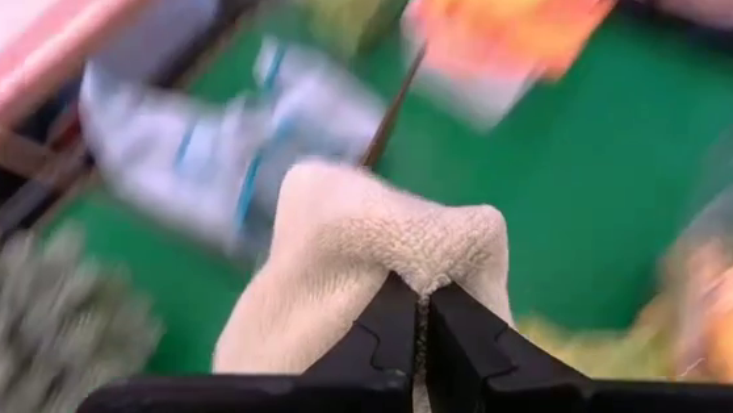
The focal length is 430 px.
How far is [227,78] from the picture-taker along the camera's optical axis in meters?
0.467

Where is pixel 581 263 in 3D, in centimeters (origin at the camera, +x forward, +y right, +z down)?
(37.7, 19.1, 5.1)

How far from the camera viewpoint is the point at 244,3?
1.689 ft

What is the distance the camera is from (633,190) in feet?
1.353

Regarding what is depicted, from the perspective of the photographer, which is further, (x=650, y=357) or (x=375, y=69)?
(x=375, y=69)

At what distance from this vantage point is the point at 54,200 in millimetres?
394

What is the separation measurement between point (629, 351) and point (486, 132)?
0.239 metres

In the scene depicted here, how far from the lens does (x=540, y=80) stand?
0.475 m

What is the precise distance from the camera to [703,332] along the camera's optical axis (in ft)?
0.855

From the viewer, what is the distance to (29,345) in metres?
0.221

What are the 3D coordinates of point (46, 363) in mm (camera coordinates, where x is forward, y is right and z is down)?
(222, -171, 84)

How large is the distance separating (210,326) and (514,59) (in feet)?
1.151

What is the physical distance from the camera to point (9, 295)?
234 mm

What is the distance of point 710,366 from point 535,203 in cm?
18.5

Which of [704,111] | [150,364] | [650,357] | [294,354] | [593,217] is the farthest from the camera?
[704,111]

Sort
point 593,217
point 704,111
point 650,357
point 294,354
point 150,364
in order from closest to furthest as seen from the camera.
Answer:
point 294,354
point 650,357
point 150,364
point 593,217
point 704,111

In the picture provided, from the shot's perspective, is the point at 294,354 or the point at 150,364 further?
the point at 150,364

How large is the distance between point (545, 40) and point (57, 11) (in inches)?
20.78

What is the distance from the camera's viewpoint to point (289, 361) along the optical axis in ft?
0.352

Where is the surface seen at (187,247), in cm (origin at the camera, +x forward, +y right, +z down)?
(37.5, -15.9, 3.7)

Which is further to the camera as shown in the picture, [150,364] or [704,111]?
[704,111]

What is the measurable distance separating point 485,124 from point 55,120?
446 mm

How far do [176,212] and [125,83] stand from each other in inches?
7.51
